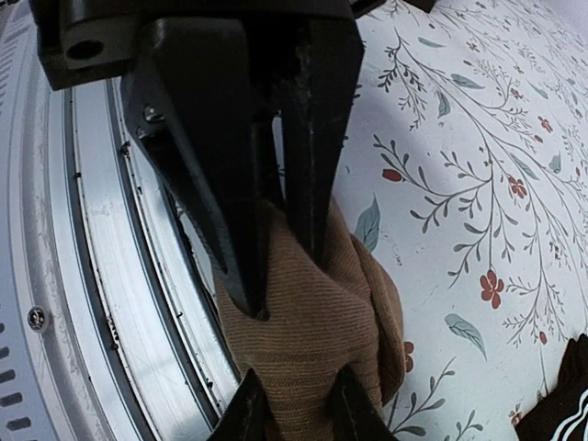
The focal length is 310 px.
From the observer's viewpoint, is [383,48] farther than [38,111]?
Yes

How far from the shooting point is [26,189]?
123mm

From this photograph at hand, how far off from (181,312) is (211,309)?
13 mm

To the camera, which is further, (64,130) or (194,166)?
(64,130)

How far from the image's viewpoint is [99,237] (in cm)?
12.2

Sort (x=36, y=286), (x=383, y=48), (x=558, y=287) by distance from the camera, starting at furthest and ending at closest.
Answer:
(x=383, y=48) → (x=558, y=287) → (x=36, y=286)

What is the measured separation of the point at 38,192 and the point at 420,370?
202mm

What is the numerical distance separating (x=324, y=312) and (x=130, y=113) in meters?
0.08

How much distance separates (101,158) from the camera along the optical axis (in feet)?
0.45

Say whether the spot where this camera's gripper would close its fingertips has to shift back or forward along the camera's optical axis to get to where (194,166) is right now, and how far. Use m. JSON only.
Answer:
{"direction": "back", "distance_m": 0.031}

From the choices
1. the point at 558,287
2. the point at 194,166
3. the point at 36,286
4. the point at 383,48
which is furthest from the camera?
the point at 383,48

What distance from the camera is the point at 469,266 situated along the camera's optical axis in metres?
0.14

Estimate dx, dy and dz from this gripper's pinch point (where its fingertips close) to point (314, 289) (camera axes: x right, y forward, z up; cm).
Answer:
(0.4, -1.1, 3.3)

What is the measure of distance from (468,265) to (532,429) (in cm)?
9.6

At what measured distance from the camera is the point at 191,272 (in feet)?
0.40

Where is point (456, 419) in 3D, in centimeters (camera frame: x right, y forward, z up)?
(7.2, 10.8, -9.0)

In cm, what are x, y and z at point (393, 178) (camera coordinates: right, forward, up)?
(4.9, 15.1, 2.0)

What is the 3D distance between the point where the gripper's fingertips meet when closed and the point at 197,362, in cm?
4.2

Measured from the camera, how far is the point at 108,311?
0.364 ft

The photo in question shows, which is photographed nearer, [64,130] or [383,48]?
[64,130]

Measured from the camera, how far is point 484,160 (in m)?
0.17

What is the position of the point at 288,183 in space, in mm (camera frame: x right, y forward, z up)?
(-2, 89, 10)

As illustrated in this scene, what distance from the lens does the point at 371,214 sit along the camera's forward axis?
0.465 feet

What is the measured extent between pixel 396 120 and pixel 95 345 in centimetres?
18.8

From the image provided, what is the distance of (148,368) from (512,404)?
0.17 meters

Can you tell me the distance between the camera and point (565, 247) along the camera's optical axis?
15.0cm

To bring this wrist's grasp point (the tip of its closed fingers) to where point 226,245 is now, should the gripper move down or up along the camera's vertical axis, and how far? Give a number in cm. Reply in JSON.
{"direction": "up", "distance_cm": 4.6}
